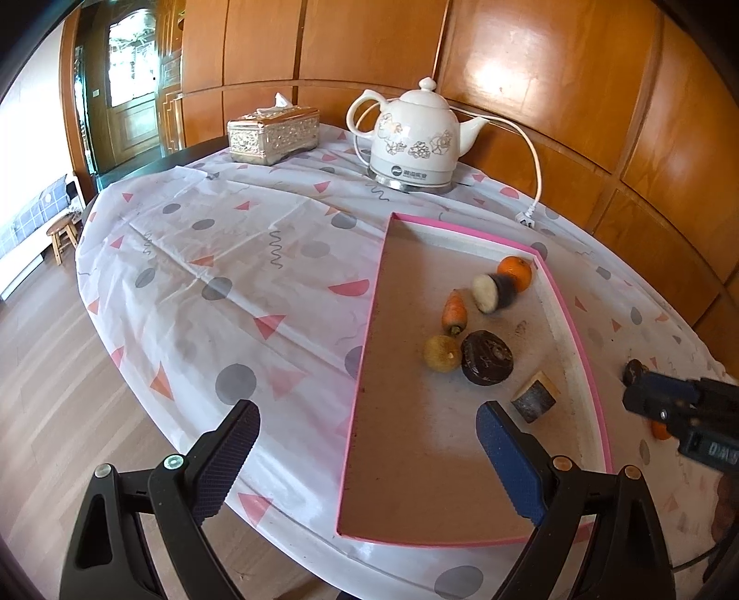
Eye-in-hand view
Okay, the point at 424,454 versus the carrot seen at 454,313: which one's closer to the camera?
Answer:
The point at 424,454.
